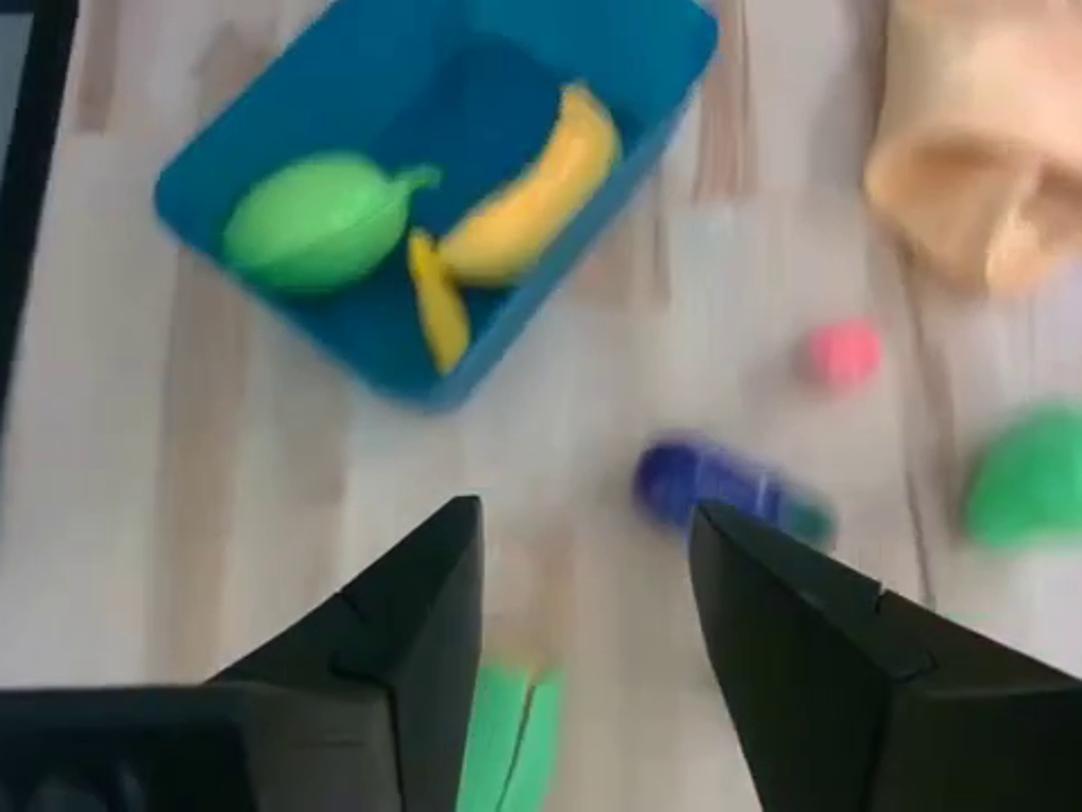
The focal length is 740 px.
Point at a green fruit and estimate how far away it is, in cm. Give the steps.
Pixel: (318, 219)
Edge pixels: (231, 223), (406, 223)
Apparent size = 406 - 231 = 175 px
Real size ≈ 6.4 cm
Depth = focal length · real size / apparent size = 740 · 6.4 / 175 = 27.1 cm
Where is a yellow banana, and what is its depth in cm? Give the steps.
Pixel: (528, 186)
Edge pixels: (465, 283), (604, 108)
Apparent size = √((604 - 465)² + (283 - 108)²) = 223 px
Real size ≈ 9.1 cm
Depth = focal length · real size / apparent size = 740 · 9.1 / 223 = 30.2 cm
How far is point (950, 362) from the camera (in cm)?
29.8
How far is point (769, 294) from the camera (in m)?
0.306
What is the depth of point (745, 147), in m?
0.324
